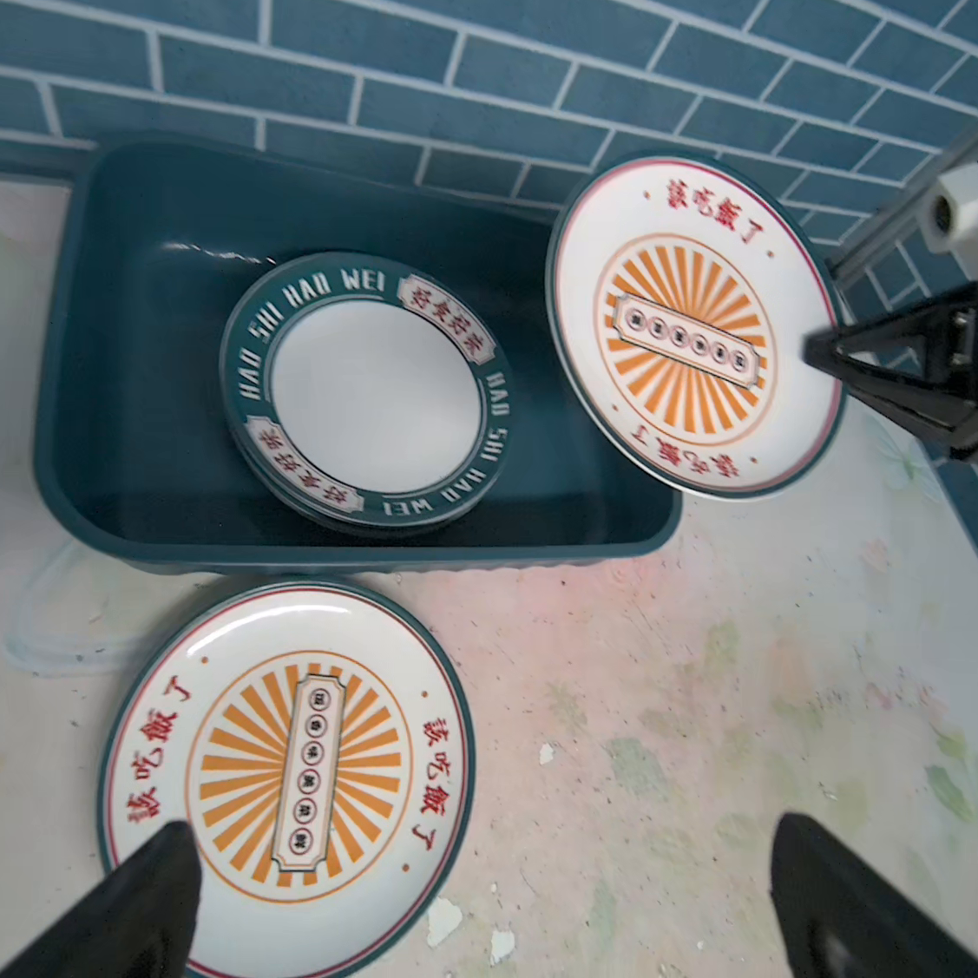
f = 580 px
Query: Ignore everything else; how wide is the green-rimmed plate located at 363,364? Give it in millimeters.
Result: 174 mm
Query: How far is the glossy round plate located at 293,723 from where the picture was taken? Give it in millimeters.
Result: 316 mm
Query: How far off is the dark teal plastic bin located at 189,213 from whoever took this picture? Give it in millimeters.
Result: 366 mm
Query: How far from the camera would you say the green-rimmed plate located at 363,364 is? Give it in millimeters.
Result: 360 mm
